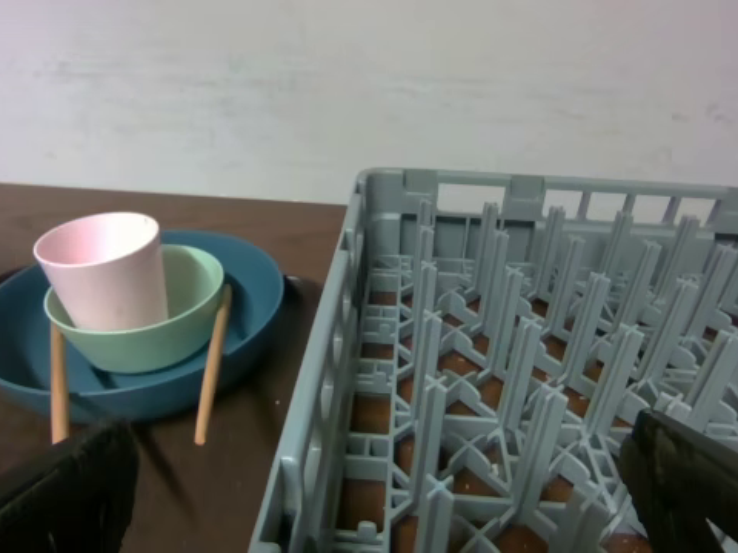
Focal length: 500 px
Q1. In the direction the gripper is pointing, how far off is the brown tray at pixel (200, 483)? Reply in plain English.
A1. Roughly 13.1 cm ahead of the tips.

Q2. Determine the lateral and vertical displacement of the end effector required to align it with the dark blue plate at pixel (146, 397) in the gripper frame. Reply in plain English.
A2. You'd move 12.8 cm left and 10.9 cm down.

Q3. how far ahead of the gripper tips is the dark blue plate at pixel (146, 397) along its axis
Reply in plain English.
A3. Still 15.4 cm.

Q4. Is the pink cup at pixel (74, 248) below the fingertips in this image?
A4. No.

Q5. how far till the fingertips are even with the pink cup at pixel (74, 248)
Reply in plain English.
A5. 23.9 cm in the pointing direction.

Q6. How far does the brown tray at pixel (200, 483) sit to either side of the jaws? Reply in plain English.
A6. From here, 9.6 cm left.

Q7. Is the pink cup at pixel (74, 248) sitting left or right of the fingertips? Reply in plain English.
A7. Confirmed: left.

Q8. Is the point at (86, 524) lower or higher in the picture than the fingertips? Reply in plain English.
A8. The point at (86, 524) is lower in the picture.

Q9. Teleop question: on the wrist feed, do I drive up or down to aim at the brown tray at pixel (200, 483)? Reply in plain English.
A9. Down, as the camera sees it.

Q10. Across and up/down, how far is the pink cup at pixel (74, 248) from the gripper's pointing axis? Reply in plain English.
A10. Go 20.3 cm left and 5.2 cm down.

